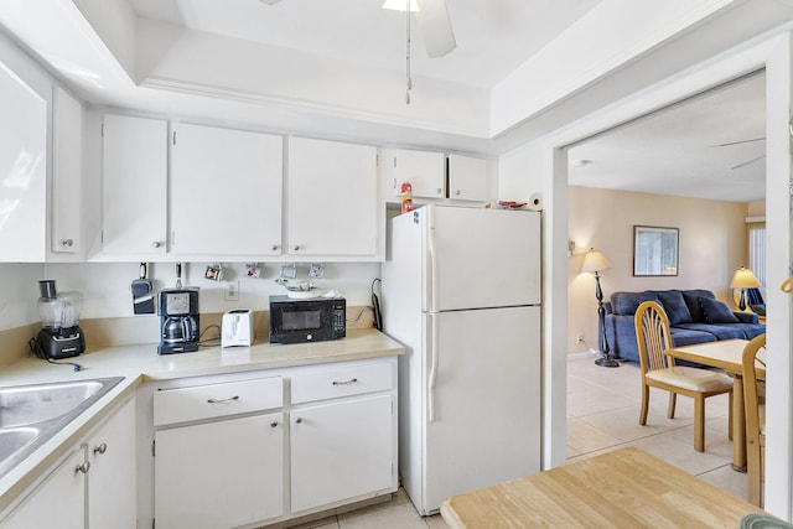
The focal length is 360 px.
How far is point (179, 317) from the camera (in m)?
1.868
